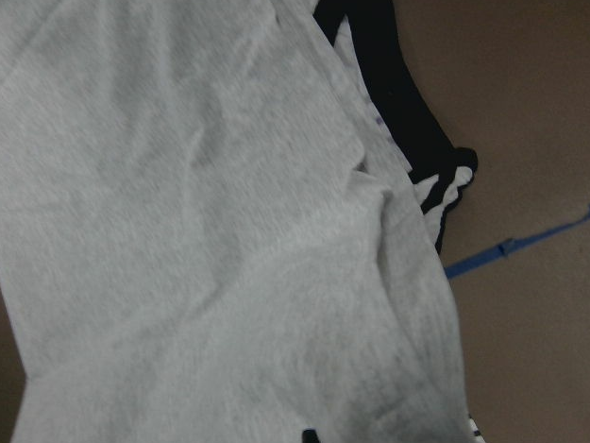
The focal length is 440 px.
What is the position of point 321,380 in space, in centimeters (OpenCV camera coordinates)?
(1.3, 7.7, 21.1)

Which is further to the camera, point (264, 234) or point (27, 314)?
point (27, 314)

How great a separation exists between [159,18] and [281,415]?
0.849ft

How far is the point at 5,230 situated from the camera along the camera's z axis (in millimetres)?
370

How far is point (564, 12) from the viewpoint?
0.257 meters

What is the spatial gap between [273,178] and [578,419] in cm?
30.8

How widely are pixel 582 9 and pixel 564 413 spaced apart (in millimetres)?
296

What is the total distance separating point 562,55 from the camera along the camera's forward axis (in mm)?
264

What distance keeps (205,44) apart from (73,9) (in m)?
0.095

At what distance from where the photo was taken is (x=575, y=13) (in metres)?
0.256

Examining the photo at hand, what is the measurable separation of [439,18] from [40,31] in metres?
0.272

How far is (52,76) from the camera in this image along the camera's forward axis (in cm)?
31.8

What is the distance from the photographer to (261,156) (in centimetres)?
31.3

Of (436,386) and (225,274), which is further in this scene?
(225,274)

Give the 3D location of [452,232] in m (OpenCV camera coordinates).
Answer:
(0.113, 0.008, 0.312)

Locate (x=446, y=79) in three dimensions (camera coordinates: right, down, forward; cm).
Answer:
(9.7, -9.1, 27.8)

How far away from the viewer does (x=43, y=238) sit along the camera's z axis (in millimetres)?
367

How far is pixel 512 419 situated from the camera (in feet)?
1.166

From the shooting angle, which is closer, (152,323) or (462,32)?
(462,32)

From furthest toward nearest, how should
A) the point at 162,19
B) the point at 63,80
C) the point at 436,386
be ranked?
the point at 63,80, the point at 162,19, the point at 436,386

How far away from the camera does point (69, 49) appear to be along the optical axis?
30.9 centimetres

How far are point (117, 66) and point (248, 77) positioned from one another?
9.5 centimetres

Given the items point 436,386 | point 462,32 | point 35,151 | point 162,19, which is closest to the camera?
point 436,386
